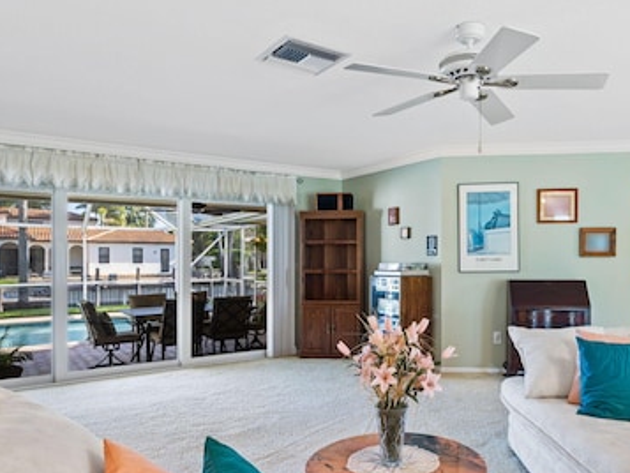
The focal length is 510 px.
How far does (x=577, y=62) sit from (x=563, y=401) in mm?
1986

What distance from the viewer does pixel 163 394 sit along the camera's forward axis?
4.76 m

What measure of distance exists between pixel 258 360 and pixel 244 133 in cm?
275

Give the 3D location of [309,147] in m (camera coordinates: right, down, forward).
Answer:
(-0.02, -0.92, 5.43)

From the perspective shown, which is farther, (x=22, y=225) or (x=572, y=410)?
(x=22, y=225)

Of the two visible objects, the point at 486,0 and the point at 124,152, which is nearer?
the point at 486,0

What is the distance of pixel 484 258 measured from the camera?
5.16 meters

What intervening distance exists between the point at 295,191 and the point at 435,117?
264cm

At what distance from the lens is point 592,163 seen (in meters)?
4.92

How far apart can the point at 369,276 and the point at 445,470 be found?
4467 mm

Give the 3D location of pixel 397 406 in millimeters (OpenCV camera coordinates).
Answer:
(348, 707, 2018)

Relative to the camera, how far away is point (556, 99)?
11.9 ft

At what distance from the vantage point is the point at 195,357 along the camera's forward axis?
6060 mm

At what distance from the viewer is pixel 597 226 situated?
489cm

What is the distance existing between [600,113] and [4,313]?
5899 mm

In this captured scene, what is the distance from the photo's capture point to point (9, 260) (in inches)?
218

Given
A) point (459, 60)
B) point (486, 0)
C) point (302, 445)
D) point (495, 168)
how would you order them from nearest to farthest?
1. point (486, 0)
2. point (459, 60)
3. point (302, 445)
4. point (495, 168)

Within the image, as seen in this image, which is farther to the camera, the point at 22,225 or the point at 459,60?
the point at 22,225

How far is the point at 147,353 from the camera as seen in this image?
619cm

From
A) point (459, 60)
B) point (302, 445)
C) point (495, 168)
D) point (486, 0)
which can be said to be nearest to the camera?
point (486, 0)

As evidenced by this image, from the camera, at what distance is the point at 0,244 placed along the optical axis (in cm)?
544

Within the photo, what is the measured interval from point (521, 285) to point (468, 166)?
1.37 metres

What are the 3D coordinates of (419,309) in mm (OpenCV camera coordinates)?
(1138, 795, 5293)
